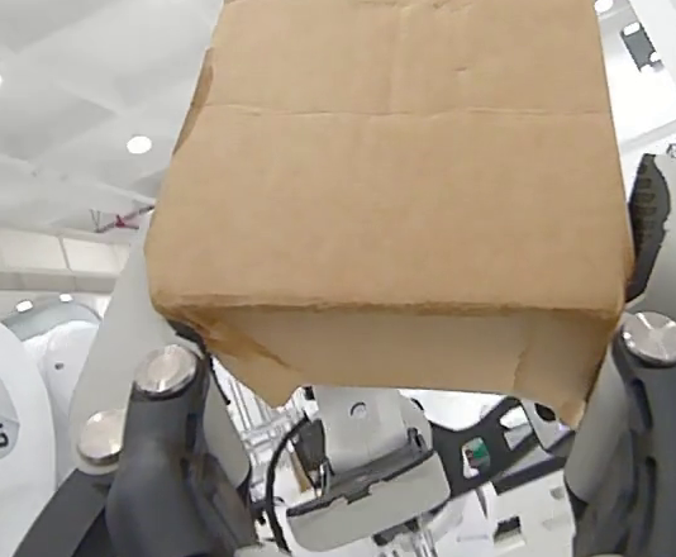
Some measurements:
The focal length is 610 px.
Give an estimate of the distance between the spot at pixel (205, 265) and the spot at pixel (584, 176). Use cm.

approx. 6.5 centimeters

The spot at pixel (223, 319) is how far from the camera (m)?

approx. 0.106 meters

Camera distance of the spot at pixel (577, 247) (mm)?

approx. 93 millimeters

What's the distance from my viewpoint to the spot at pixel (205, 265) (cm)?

approx. 10.6 centimeters

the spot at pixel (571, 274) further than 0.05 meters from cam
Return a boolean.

true

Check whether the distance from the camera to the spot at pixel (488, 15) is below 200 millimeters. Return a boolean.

true

